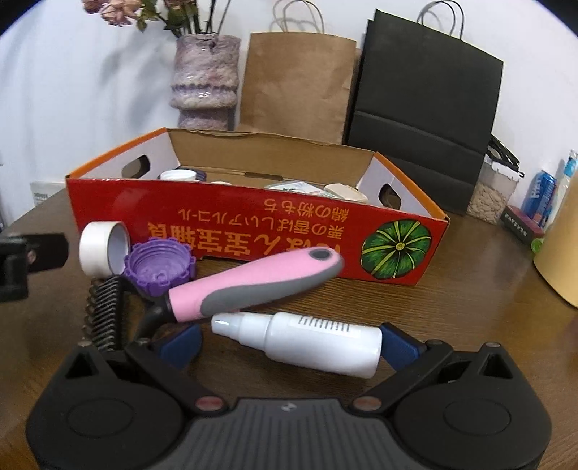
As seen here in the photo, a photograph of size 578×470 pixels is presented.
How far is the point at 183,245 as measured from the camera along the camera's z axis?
193 mm

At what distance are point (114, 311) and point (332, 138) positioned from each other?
43.6 cm

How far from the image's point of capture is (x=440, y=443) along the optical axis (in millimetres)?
38

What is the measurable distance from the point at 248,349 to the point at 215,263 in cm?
8.3

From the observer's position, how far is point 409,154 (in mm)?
397

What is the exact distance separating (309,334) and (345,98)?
17.35 inches

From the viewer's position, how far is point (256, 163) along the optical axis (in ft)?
1.260

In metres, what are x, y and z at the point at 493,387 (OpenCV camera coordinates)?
(0.055, 0.034, 0.051)

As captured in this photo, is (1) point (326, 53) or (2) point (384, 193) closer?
(2) point (384, 193)

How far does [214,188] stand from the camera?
17.2cm

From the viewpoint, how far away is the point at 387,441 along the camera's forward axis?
0.139 ft

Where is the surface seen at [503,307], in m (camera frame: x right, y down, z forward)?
(0.234, 0.051, 0.222)

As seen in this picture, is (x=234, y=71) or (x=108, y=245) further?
(x=234, y=71)

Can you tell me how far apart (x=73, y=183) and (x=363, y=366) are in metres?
0.249

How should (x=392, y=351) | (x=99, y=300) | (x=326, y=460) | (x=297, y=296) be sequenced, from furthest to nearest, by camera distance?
1. (x=297, y=296)
2. (x=99, y=300)
3. (x=392, y=351)
4. (x=326, y=460)

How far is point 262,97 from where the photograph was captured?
43.3 centimetres

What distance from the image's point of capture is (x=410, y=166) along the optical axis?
407mm

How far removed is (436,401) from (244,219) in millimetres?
165

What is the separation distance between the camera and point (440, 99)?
33.4 cm

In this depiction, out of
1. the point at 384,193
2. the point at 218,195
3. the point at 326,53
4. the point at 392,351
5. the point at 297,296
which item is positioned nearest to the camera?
the point at 392,351

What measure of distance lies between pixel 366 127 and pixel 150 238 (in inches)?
14.34

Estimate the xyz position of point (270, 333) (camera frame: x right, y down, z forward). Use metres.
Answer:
(-0.009, 0.033, 0.119)

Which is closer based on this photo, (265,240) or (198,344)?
(198,344)
